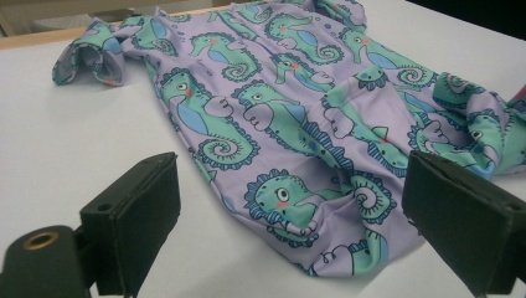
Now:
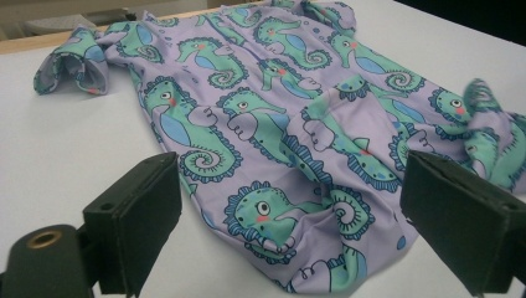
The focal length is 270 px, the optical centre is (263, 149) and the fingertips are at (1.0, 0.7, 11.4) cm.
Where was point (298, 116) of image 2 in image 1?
[318, 103]
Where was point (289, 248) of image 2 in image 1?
[312, 232]
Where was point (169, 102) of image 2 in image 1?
[185, 93]
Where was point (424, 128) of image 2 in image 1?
[438, 118]
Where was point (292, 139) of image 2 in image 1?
[312, 126]
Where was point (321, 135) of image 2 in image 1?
[340, 123]
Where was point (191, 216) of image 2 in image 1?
[211, 202]
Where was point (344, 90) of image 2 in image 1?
[363, 79]
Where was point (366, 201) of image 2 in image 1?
[387, 187]
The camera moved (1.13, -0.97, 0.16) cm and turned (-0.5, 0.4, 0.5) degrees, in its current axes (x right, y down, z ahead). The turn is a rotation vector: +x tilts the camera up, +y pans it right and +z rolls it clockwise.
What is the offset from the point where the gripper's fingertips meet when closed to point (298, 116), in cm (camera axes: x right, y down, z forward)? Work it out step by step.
Match in image 1: (318, 103)
Lens distortion: small
Without the rotation = (318, 103) rotated by (0.5, -0.4, -0.5) degrees = (316, 100)
Disparity in x = 316 − 298 = 18 px
Pixels from centre = 316 − 263 = 53 px
Depth = (focal length × move right − pixels from centre × move ahead) ÷ disparity = (270 × 1.13 − 53 × 0.16) ÷ 18 = (305.1 − 8.48) ÷ 18 = 296.62 ÷ 18 = 16.5 cm
Right of the camera = (x − centre x) × depth ÷ focal length = (298 − 263) × 16.5 ÷ 270 = 2.1 cm
Down from the camera = (y − centre y) × depth ÷ focal length = (116 − 149) × 16.5 ÷ 270 = -2.0 cm
Offset = (right, down, depth) − fingertips = (2.1, -2.0, 16.5) − (1.0, 0.7, 11.4) = (1.1, -2.7, 5.1) cm
Between the fingers? no
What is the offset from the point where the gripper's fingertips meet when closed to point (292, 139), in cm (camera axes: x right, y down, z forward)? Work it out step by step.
Match in image 1: (312, 126)
Lens distortion: small
Without the rotation = (312, 126) rotated by (0.5, -0.4, -0.5) degrees = (310, 123)
Disparity in x = 310 − 292 = 18 px
Pixels from centre = 310 − 263 = 47 px
Depth = (focal length × move right − pixels from centre × move ahead) ÷ disparity = (270 × 1.13 − 47 × 0.16) ÷ 18 = (305.1 − 7.52) ÷ 18 = 297.58 ÷ 18 = 16.5 cm
Right of the camera = (x − centre x) × depth ÷ focal length = (292 − 263) × 16.5 ÷ 270 = 1.8 cm
Down from the camera = (y − centre y) × depth ÷ focal length = (139 − 149) × 16.5 ÷ 270 = -0.6 cm
Offset = (right, down, depth) − fingertips = (1.8, -0.6, 16.5) − (1.0, 0.7, 11.4) = (0.8, -1.3, 5.1) cm
Between the fingers? no
